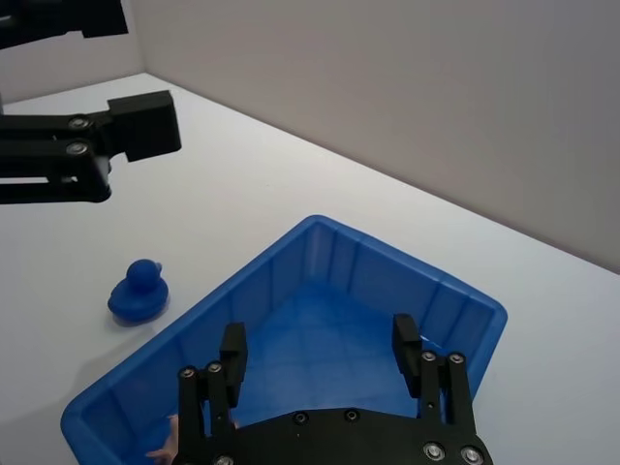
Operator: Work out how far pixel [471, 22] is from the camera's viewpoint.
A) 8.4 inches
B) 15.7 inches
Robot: B)
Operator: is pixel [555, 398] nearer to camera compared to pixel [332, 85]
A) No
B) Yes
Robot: B)
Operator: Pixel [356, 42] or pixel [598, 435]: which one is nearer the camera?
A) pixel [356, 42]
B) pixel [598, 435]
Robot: B)
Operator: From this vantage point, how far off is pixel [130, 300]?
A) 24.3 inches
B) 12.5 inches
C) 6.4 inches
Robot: B)
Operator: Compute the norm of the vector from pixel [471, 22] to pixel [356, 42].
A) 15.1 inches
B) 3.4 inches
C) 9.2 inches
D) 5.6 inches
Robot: D)
